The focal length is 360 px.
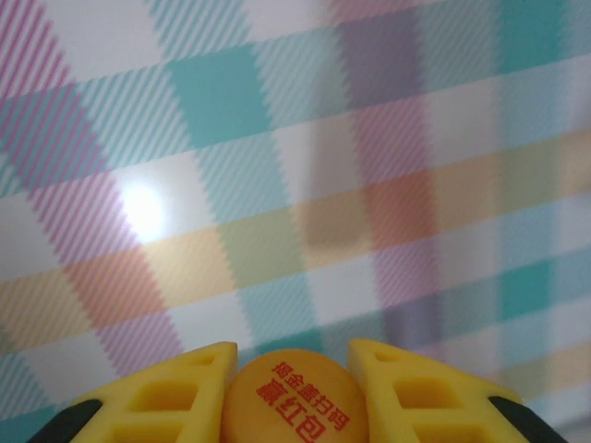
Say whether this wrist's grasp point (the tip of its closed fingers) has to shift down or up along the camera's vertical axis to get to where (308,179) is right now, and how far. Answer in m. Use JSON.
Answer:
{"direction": "up", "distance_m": 0.084}

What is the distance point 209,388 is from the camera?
0.230 feet

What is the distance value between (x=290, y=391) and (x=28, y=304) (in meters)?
0.451

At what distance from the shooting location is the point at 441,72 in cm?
39.8

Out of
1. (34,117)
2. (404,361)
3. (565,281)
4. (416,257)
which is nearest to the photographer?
(404,361)

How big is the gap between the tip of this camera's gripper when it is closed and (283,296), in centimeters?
37.0

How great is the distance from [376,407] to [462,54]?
1.409ft

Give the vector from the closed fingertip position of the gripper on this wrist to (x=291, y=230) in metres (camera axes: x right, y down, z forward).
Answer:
(0.000, -0.026, 0.337)

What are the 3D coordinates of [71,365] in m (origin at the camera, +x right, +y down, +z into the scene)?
(-0.268, 0.176, 0.440)

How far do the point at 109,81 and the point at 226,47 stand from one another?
0.119 m

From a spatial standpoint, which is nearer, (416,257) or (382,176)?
(382,176)

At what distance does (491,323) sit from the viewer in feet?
1.744

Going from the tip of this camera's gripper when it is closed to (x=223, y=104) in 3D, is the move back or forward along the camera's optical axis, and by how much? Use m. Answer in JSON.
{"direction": "forward", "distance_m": 0.280}

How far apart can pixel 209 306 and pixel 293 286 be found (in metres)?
0.106

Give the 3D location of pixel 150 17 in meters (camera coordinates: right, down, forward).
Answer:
(-0.132, -0.193, 0.337)

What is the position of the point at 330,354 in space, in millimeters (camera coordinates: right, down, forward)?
(9, 29, 79)

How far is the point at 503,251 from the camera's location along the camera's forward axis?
0.492 m

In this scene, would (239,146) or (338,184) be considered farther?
(338,184)

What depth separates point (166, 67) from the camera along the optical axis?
0.353m

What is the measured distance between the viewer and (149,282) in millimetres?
422

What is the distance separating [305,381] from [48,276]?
16.78 inches

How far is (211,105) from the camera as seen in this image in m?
0.371

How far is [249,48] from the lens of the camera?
1.179 feet

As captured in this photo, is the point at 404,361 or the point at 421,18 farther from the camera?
the point at 421,18

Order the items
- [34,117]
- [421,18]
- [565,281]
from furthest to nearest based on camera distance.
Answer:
[565,281] → [421,18] → [34,117]

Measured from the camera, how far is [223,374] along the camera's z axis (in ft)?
0.239

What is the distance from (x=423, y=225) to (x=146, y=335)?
371mm
